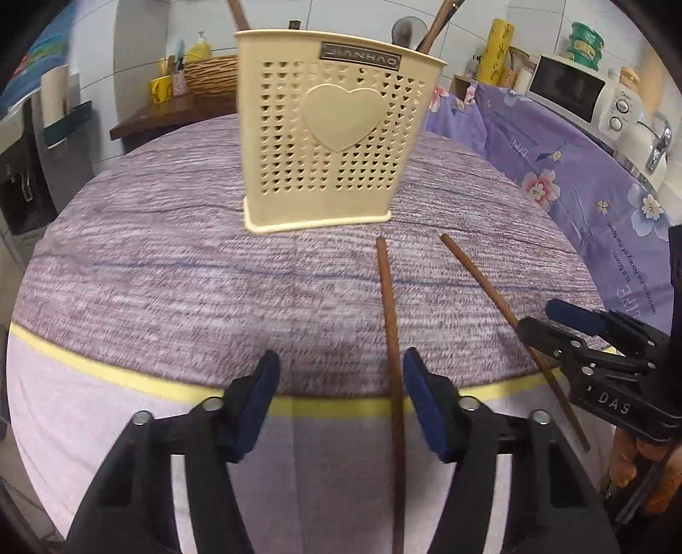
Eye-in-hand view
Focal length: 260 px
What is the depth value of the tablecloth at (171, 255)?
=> around 17.1 cm
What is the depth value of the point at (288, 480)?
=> around 9.8 cm
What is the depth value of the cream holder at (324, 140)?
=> around 15.5 cm
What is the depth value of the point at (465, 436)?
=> around 6.3 cm
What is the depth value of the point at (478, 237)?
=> around 24.9 cm
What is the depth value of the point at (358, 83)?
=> around 12.6 cm
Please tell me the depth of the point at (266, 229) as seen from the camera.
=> around 20.0 cm
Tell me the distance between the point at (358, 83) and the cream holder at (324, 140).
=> around 4.6 cm
